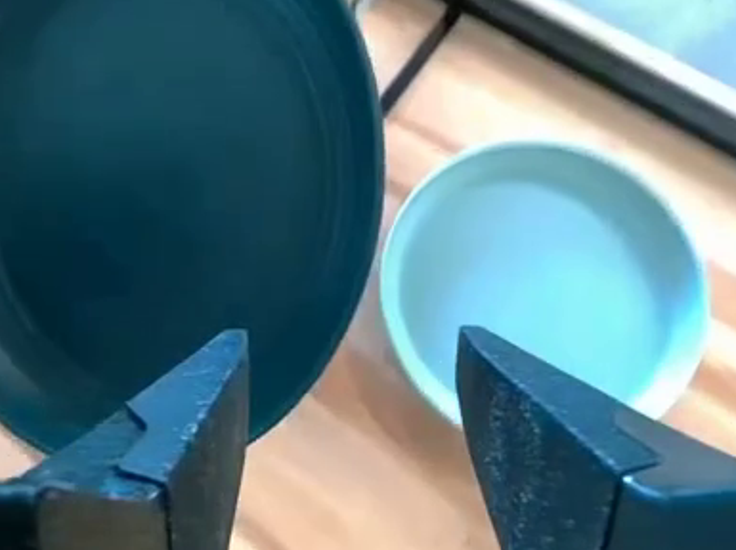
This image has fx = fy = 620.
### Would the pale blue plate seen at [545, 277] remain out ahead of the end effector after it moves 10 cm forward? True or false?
true

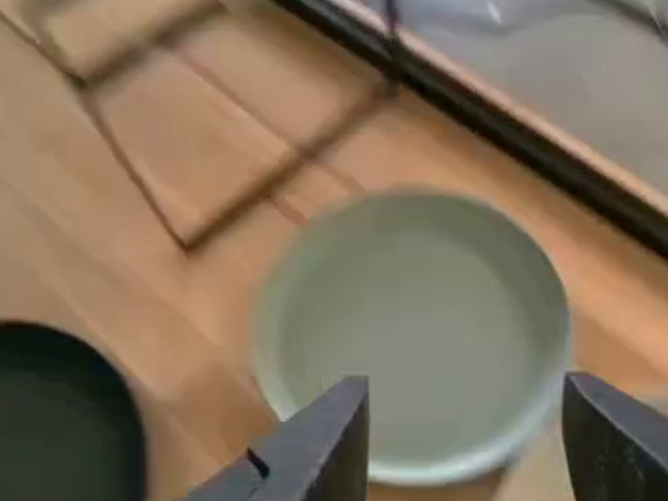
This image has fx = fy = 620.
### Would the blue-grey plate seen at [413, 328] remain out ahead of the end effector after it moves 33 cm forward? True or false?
false

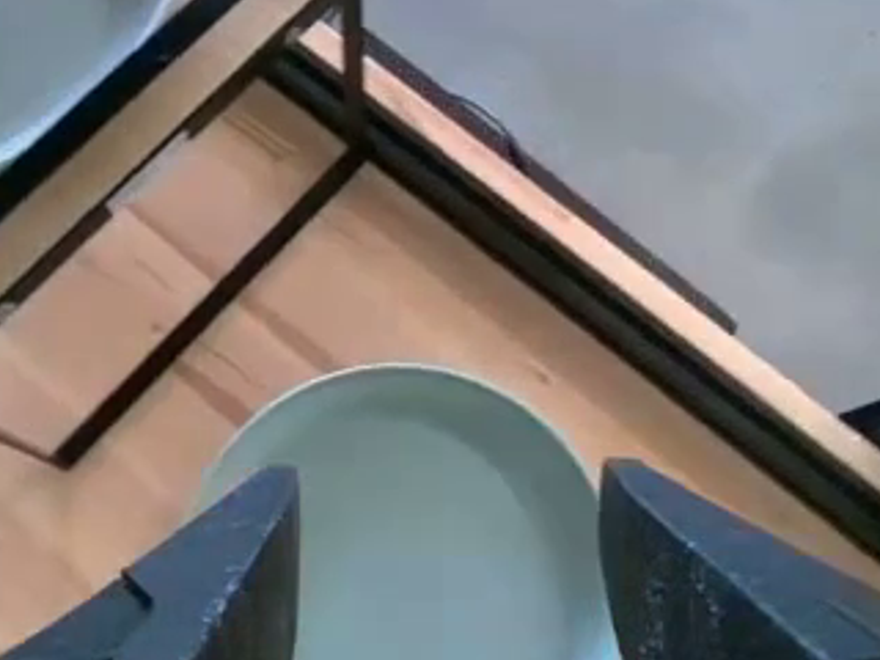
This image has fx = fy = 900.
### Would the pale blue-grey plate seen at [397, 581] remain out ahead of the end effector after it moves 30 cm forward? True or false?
false

